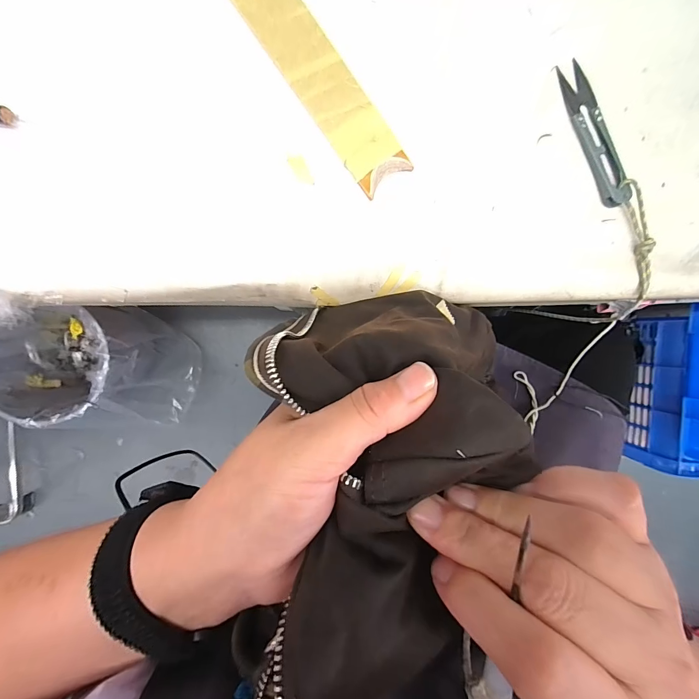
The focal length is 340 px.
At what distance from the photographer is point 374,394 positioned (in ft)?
0.43

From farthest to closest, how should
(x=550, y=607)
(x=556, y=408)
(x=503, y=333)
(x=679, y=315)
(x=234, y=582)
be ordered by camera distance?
(x=679, y=315)
(x=503, y=333)
(x=556, y=408)
(x=234, y=582)
(x=550, y=607)

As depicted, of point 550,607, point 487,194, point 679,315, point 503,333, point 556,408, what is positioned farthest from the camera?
point 679,315

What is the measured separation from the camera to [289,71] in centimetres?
20.8

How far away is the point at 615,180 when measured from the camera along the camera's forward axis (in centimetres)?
24.0

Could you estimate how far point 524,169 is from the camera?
237mm

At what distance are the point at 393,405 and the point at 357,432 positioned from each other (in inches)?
0.68

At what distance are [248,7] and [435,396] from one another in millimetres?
254

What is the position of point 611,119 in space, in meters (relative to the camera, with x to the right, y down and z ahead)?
(0.190, -0.166, 0.246)

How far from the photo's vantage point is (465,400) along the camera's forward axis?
0.13 meters

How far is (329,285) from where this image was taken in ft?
0.73

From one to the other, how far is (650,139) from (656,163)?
0.02m

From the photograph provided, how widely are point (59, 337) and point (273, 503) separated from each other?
3.265 feet

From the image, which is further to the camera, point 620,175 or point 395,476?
point 620,175

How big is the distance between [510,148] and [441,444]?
0.22 m

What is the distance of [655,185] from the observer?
9.85 inches

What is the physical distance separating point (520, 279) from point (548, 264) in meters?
0.02

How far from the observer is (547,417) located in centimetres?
39.2

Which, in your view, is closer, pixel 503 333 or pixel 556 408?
pixel 556 408

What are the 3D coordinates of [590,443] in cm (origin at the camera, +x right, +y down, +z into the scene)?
(27.1, 10.5, 38.1)

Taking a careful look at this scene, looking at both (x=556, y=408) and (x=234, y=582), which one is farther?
(x=556, y=408)

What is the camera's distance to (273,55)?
0.21 m

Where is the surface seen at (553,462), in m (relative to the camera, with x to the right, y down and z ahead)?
(0.228, 0.126, 0.379)
